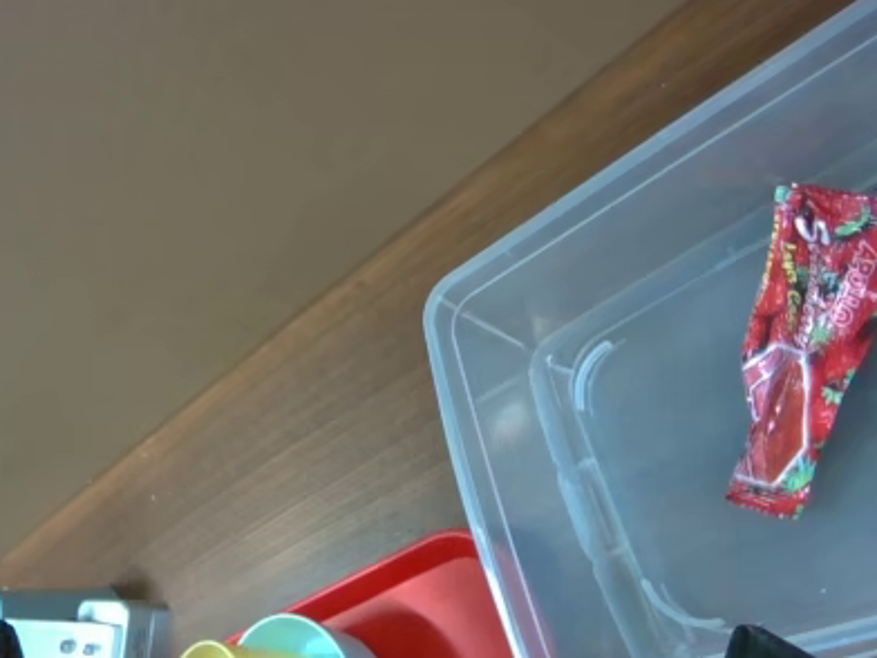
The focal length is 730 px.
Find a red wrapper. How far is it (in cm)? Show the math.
Position in the image: (837, 233)
Endpoints: (764, 511), (854, 192)
Span in pixels = √((854 - 764)² + (511 - 192)²) = 331 px
True span ≈ 13.4 cm
Distance = focal length × true span / span in pixels = 730 × 13.4 / 331 = 29.6 cm
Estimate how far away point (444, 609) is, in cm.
40.3
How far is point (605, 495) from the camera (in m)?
0.36
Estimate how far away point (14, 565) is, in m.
0.76
